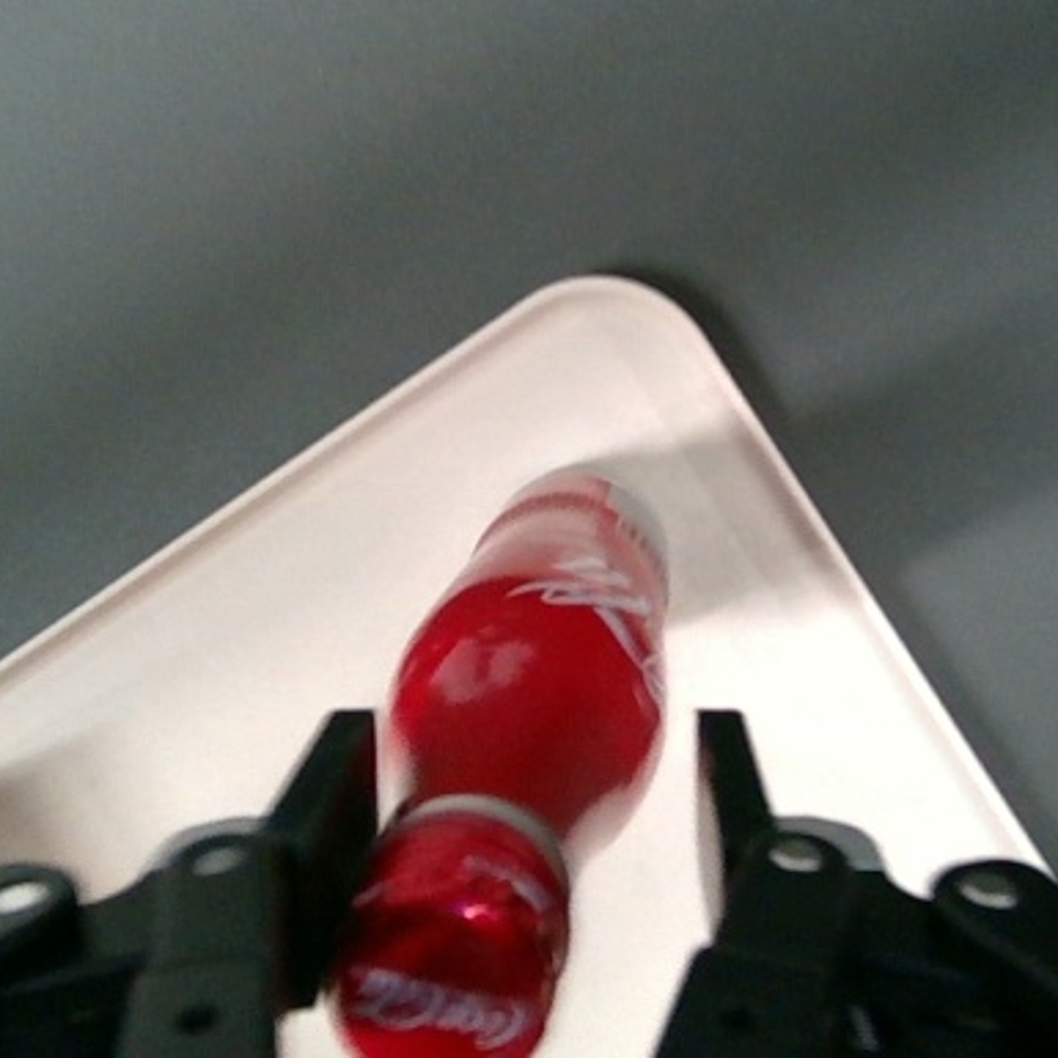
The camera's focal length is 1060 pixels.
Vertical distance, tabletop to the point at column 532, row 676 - 14 centimeters
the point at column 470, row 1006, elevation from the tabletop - 19 centimeters
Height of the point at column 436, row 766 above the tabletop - 16 centimeters
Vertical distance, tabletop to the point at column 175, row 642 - 0 centimeters
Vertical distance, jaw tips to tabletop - 14 centimeters
